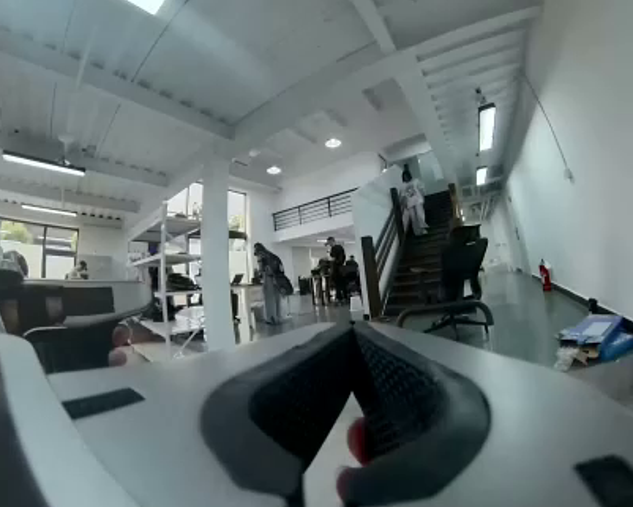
Q: Next: depth of the spot at (295, 26) minus depth of the spot at (341, 5). I need it in meters.
A: 0.18 m
Q: Depth-wise, how much farther is the staircase at (419, 255) than the spot at (556, 364), in meters?
A: 3.42 m
Q: Depth reading at the spot at (381, 202), in meters?
A: 4.41 m
